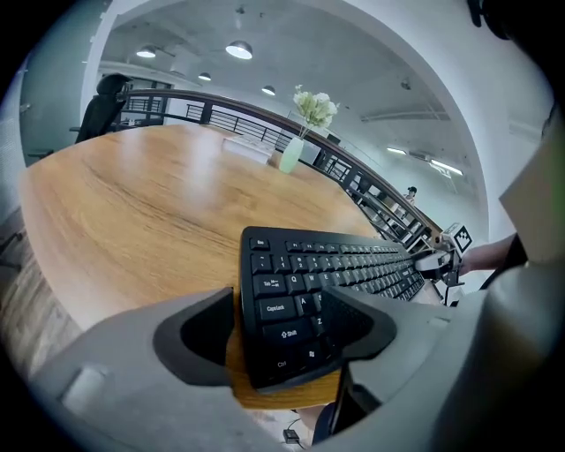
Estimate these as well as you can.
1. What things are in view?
A table, a black keyboard, a vase of white flowers, a white box, a black chair, a railing, ceiling lights, a person's arm and gripper jaws.
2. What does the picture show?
A gripper is around the near end of a black keyboard at the edge of a table in a bright, open room.
3. depth of the spot at (256, 264)
I need it in centimetres.
11.6cm
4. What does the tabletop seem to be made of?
Wood, or a wood-look laminate
5. What's the camera depth reading for the spot at (325, 142), in centimetres?
86.9cm
